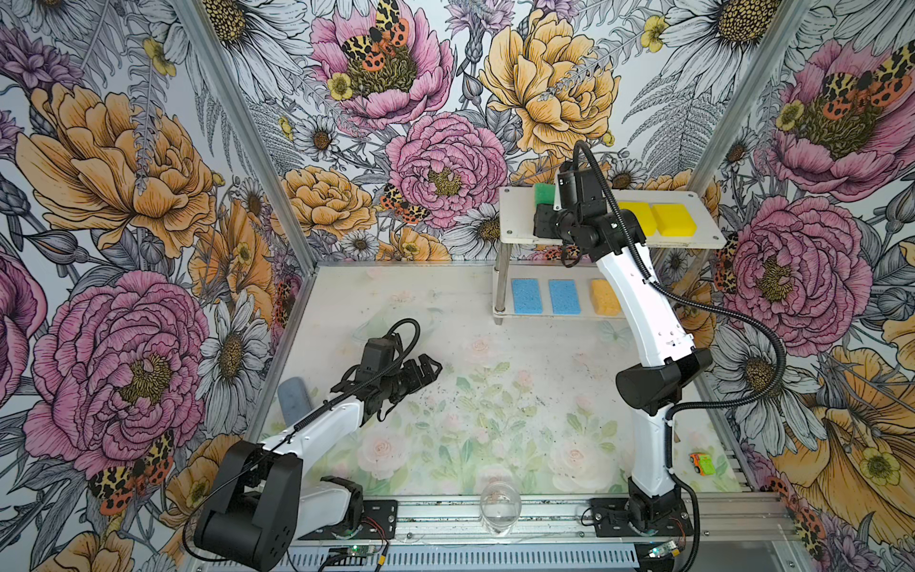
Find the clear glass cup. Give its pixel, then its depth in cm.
(500, 504), 78.3 cm
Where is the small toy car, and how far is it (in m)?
(703, 464), 0.805 m
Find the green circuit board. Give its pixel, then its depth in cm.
(670, 546), 72.1 cm
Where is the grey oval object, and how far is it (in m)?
(294, 398), 0.906 m
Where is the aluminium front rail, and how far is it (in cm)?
(422, 521), 76.5 cm
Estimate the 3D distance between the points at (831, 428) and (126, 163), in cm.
133.0
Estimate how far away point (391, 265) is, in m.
1.276
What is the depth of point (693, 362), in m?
0.516
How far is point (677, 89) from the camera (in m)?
0.876
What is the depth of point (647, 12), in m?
0.761
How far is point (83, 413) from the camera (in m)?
0.536
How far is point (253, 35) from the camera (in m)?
0.782
